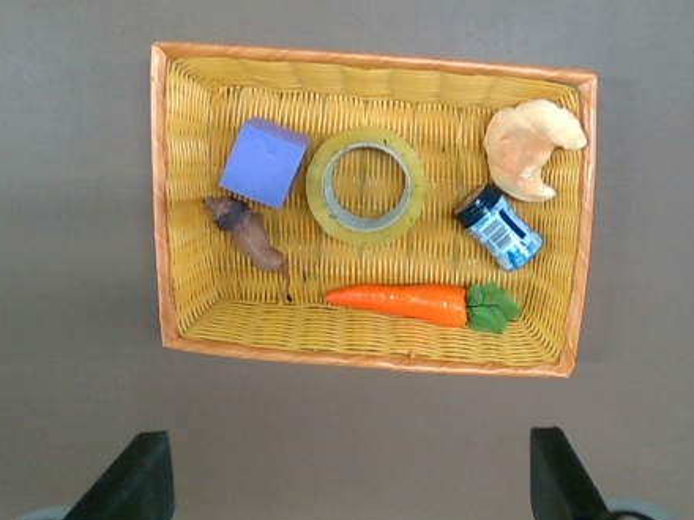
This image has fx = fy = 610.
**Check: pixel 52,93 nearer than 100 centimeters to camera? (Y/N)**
Y

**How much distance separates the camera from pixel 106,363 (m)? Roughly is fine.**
Pixel 106,363 sits about 0.68 meters away.

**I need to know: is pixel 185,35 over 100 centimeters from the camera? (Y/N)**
N

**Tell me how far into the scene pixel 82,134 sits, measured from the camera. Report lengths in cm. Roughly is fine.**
62 centimeters, roughly.

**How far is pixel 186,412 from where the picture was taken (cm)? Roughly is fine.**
Somewhere near 69 centimeters.

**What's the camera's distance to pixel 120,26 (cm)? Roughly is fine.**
59 centimeters, roughly.

